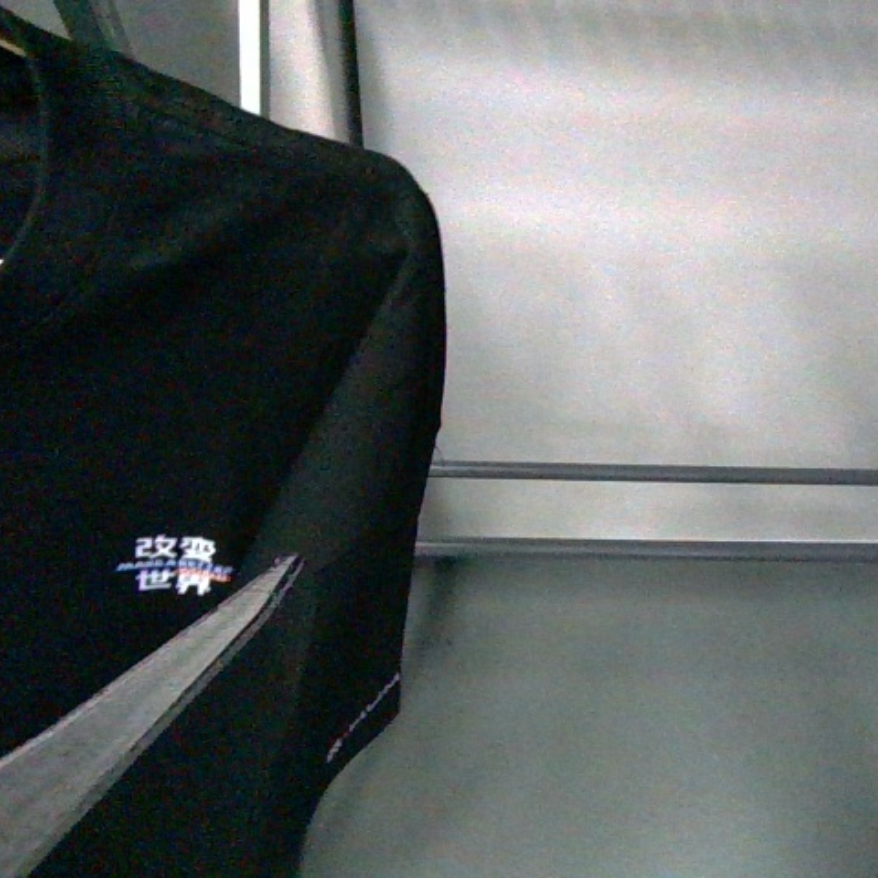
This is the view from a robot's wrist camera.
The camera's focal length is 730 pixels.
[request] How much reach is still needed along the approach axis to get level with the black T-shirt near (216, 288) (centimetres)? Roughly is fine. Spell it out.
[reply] Twenty centimetres
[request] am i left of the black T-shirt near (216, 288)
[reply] No
